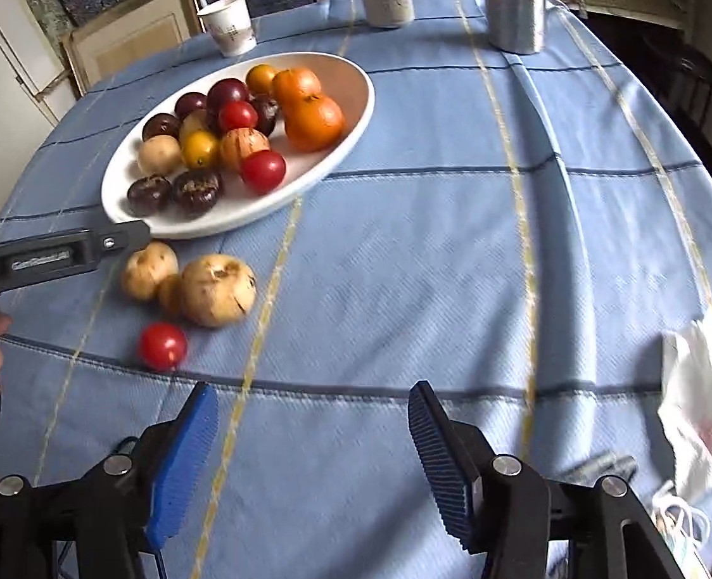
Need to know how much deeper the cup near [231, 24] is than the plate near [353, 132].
Just about 17.9 centimeters.

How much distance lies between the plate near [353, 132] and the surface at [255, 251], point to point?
They're about 10.6 centimeters apart.

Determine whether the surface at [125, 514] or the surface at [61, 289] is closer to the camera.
That would be the surface at [125, 514].

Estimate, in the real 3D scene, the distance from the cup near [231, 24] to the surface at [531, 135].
roughly 42.5 centimeters

